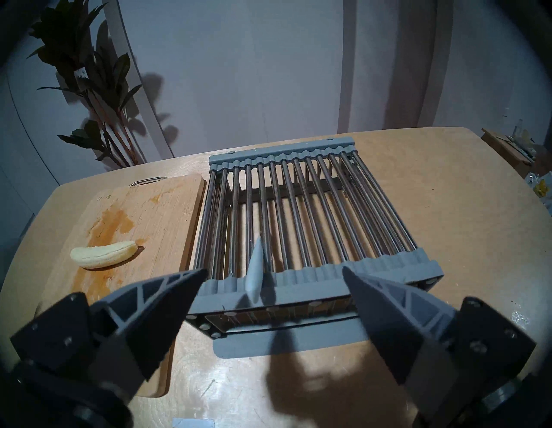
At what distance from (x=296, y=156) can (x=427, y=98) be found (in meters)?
1.872

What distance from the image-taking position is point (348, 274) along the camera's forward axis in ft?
0.364

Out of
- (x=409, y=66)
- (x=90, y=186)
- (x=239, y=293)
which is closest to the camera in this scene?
(x=239, y=293)

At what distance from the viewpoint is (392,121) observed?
164.9cm

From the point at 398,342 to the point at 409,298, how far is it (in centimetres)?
1.7

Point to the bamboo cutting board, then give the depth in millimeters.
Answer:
(167, 215), 336 millimeters

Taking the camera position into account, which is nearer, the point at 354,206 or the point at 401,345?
the point at 401,345

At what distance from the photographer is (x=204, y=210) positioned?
0.243m

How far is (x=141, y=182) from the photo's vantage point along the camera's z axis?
0.433m

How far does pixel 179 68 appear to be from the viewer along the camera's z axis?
1.240m

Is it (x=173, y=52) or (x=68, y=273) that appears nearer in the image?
(x=68, y=273)

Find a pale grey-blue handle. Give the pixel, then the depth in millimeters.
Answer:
(257, 269), 149 millimeters

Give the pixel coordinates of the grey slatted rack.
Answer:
[298,209]

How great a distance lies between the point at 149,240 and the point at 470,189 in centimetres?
55.3

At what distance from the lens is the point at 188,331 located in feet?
0.744

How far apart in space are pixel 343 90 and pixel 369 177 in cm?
154.0

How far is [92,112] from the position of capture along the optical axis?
1158 mm

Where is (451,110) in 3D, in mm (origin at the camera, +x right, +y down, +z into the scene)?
(1281, -745, 1270)

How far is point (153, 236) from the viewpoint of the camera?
30.8cm

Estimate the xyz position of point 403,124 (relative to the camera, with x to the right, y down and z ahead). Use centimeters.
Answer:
(112.7, -76.9, 167.4)
